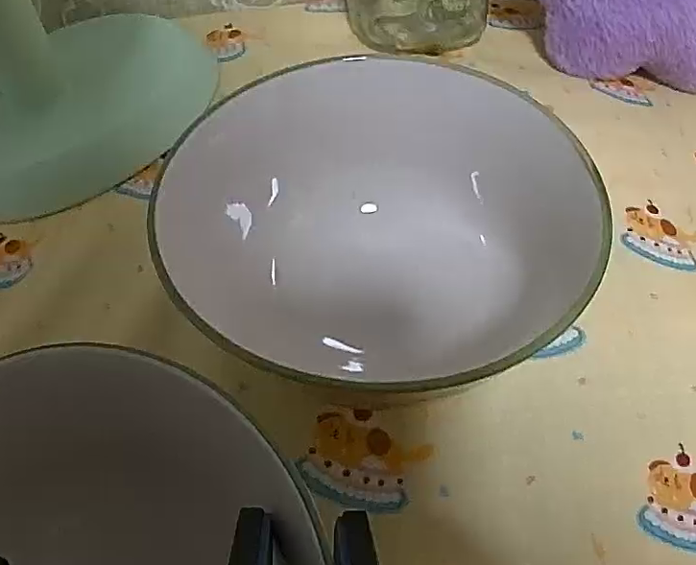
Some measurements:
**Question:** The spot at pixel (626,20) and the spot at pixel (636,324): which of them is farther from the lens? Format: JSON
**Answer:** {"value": "spot at pixel (626,20)"}

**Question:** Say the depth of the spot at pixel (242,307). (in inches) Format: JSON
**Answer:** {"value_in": 6.3}

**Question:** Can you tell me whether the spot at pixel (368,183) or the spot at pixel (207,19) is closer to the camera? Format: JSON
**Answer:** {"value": "spot at pixel (368,183)"}

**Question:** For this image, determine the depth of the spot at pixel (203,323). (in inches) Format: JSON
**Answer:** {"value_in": 5.2}

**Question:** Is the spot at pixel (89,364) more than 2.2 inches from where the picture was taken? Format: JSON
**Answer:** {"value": true}

